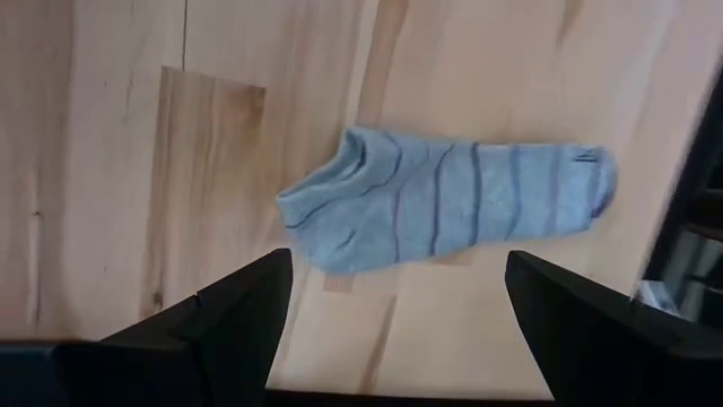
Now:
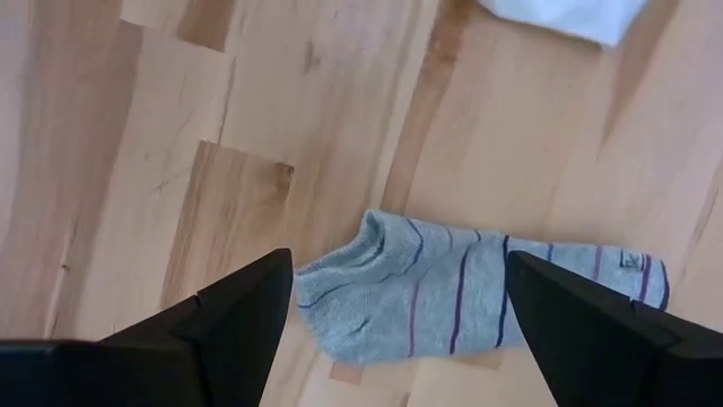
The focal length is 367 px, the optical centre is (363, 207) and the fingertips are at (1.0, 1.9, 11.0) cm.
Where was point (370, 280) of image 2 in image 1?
[354, 194]
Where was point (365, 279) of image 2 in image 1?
[349, 193]
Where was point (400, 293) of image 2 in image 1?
[383, 203]
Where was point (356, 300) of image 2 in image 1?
[342, 214]
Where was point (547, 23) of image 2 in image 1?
out of view
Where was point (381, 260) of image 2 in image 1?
[363, 174]
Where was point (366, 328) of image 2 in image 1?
[354, 240]
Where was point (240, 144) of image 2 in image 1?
[205, 68]
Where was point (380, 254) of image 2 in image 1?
[361, 168]
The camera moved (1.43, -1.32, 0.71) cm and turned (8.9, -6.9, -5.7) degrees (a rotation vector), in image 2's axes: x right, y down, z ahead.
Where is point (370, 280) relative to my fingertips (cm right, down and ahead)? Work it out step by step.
In image 1: (354, 194)
Lens distortion: small
With the camera's turn undone = (354, 194) rotated by (-8.9, 6.9, 5.7) degrees = (397, 253)
Shift in x = 397 − 370 = 27 px
Pixels from centre = 397 − 363 = 34 px
Depth = (focal length × move right − pixels from centre × move ahead) / shift = (367 × 1.43 − 34 × 0.71) / 27 = (524.81 − 24.14) / 27 = 500.67 / 27 = 18.5 cm
Right of the camera = (x − centre x) × depth / focal length = (370 − 363) × 18.5 / 367 = 0.4 cm
Down from the camera = (y − centre y) × depth / focal length = (280 − 207) × 18.5 / 367 = 3.7 cm
Offset = (right, down, depth) − fingertips = (0.4, 3.7, 18.5) − (1.0, 1.9, 11.0) = (-0.6, 1.8, 7.5) cm
If I closed now, would that point be between the fingertips? no
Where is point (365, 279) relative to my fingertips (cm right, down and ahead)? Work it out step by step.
In image 1: (349, 193)
Lens distortion: small
With the camera's turn undone = (349, 193) rotated by (-8.9, 6.9, 5.7) degrees = (392, 251)
Shift in y = 251 − 279 = -28 px
Pixels from centre = 251 − 207 = 44 px
Depth = (focal length × move down − pixels from centre × move ahead) / shift = (367 × (-1.32) − 44 × 0.71) / (-28) = (-484.44 − 31.24) / (-28) = -515.68 / (-28) = 18.4 cm
Right of the camera = (x − centre x) × depth / focal length = (365 − 363) × 18.4 / 367 = 0.1 cm
Down from the camera = (y − centre y) × depth / focal length = (279 − 207) × 18.4 / 367 = 3.6 cm
Offset = (right, down, depth) − fingertips = (0.1, 3.6, 18.4) − (1.0, 1.9, 11.0) = (-0.9, 1.7, 7.4) cm
If I closed now, would that point be between the fingertips? no
